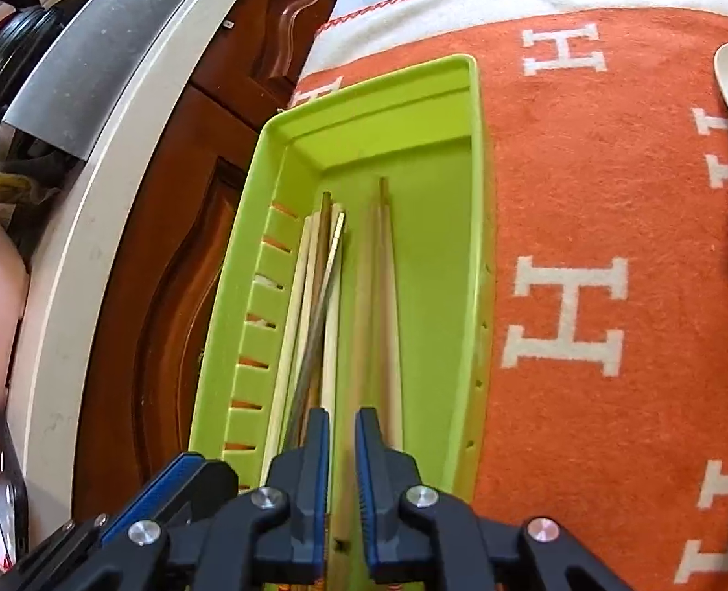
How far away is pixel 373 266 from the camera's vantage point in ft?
0.610

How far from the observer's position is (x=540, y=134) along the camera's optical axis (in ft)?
0.529

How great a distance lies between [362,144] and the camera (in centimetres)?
20.0

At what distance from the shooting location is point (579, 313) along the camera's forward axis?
132mm

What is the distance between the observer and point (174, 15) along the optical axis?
1.018ft

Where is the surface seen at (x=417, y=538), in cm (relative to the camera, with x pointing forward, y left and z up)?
(6.9, -1.2, -4.9)

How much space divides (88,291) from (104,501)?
160mm

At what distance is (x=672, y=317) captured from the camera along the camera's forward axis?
0.112 metres

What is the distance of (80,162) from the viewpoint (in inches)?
10.88

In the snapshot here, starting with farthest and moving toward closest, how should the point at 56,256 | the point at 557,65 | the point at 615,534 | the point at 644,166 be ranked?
the point at 56,256 → the point at 557,65 → the point at 644,166 → the point at 615,534

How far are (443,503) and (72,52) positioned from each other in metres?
0.403

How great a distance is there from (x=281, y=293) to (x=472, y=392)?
11.9 centimetres

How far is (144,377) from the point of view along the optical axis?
0.276 m

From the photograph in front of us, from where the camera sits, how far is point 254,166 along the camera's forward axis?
18.9 cm

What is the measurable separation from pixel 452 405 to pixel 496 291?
0.048 metres

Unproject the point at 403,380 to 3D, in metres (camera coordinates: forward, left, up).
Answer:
(0.161, -0.017, -0.035)

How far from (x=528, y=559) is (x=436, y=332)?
10.8 cm

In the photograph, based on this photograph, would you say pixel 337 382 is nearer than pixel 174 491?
No

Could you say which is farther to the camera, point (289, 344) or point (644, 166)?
point (289, 344)

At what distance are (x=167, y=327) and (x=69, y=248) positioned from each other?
0.114m

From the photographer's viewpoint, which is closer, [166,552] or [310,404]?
[166,552]

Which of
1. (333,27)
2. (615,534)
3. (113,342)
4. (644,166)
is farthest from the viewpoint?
(333,27)

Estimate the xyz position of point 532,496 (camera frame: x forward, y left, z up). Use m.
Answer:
(0.120, -0.062, -0.071)
